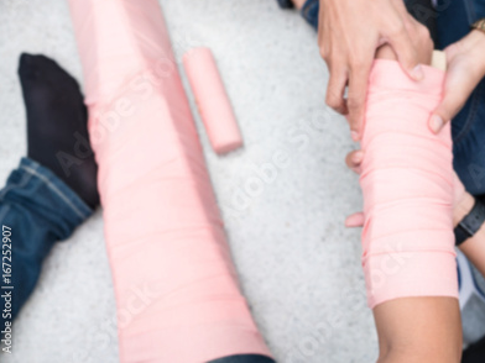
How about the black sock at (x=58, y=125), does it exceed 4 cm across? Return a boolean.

True

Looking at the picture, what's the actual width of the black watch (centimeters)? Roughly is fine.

Roughly 2 cm

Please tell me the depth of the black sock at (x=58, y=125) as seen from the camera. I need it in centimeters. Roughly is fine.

Roughly 76 cm

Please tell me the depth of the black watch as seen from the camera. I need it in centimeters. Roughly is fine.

Roughly 62 cm

